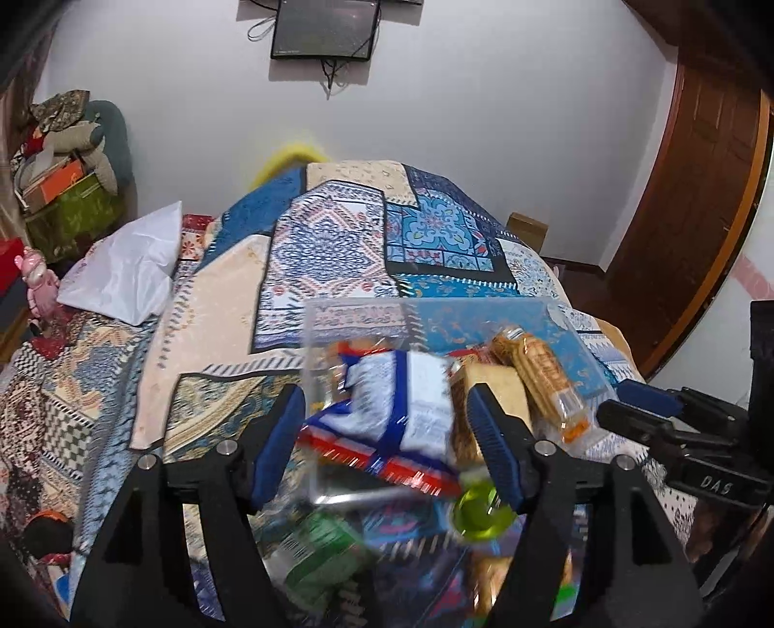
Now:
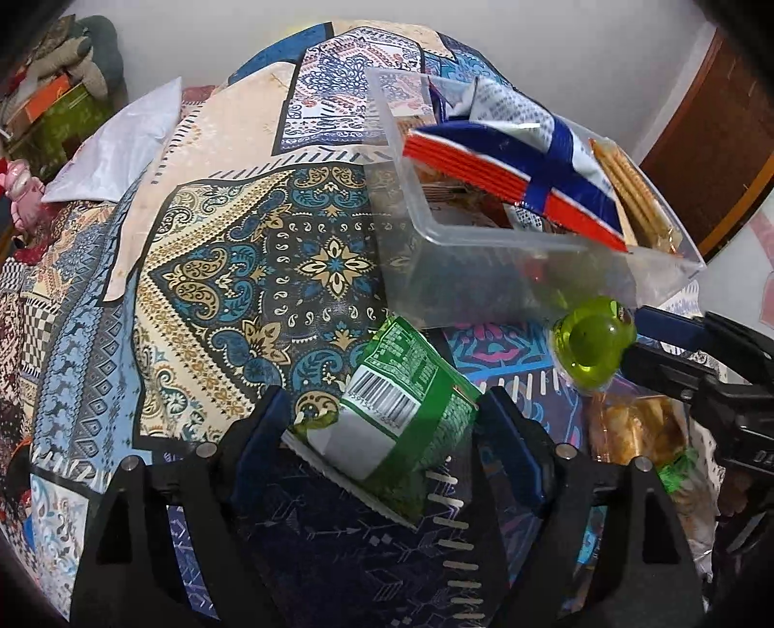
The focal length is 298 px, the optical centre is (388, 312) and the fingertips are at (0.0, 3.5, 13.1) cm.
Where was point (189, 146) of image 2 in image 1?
[185, 330]
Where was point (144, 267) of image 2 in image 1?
[165, 448]
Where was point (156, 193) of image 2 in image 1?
[164, 378]
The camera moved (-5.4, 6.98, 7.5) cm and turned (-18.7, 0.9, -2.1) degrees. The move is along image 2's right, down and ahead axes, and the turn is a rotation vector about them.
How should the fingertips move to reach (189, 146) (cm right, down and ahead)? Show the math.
Same point in image 1: (185, 330)
Lens distortion: too large to triangulate
Depth by eye ≈ 18.8 cm
Right of the camera ≈ -17.5 cm
Down from the camera ≈ -14.7 cm
Offset = (right, down, depth) − fingertips = (-17.5, -14.7, 18.8) − (0.0, 3.5, 13.1) = (-17.5, -18.2, 5.7) cm
Between the fingers? no
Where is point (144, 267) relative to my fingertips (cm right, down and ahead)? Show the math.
Same point in image 1: (165, 448)
Lens distortion: too large to triangulate
Depth by eye ≈ 12.3 cm
Right of the camera ≈ -13.5 cm
Down from the camera ≈ -2.5 cm
Offset = (right, down, depth) − fingertips = (-13.5, -2.5, 12.3) − (0.0, 3.5, 13.1) = (-13.5, -6.0, -0.8) cm
Between the fingers? no
